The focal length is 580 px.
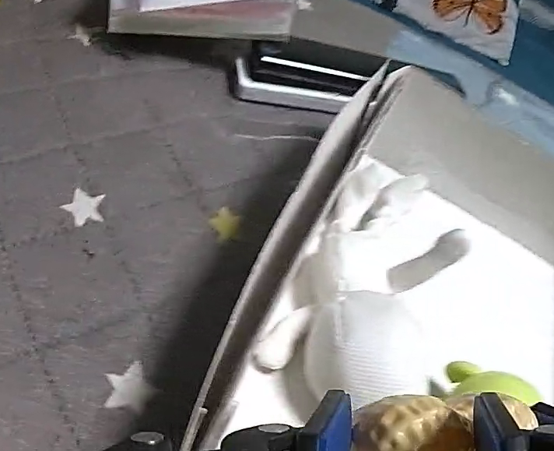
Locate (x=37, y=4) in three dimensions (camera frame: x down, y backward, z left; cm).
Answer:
(-16.4, -39.0, 18.8)

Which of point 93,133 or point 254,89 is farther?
point 254,89

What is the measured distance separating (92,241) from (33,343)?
0.203ft

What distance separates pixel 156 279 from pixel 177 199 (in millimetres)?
54

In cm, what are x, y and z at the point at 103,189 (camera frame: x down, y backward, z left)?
(-2.0, -29.9, 9.3)

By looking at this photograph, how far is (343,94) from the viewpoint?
1.301 ft

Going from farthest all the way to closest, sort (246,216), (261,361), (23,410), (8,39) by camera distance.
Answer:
1. (8,39)
2. (246,216)
3. (261,361)
4. (23,410)

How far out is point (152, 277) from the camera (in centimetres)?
27.3

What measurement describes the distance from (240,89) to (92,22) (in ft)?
0.428

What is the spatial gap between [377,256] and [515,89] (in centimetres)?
39.0

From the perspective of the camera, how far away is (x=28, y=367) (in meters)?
0.224

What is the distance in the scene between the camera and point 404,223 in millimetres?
349

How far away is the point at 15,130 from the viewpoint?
306 millimetres

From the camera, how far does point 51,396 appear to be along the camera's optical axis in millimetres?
220

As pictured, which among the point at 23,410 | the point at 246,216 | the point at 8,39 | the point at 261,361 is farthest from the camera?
the point at 8,39

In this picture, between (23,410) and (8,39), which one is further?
(8,39)

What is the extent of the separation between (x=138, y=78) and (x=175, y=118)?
4.5 cm

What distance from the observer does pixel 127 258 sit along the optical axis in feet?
0.907

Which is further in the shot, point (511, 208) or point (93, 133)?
point (511, 208)

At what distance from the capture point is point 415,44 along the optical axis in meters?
0.543

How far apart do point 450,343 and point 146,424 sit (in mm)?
166

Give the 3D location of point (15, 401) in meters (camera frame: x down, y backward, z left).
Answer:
(0.067, -0.213, 0.111)

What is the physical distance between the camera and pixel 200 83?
0.382 meters
